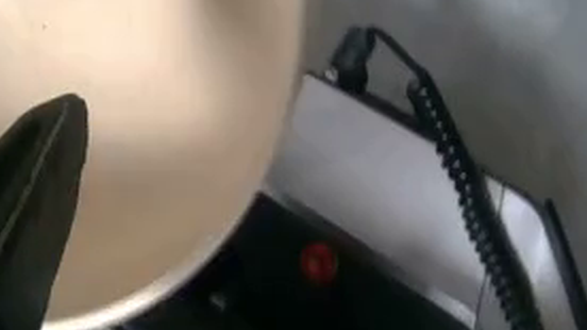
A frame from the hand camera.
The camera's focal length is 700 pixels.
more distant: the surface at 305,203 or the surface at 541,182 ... the surface at 541,182
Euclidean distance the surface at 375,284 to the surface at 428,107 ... 131 mm
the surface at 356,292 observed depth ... 508 mm
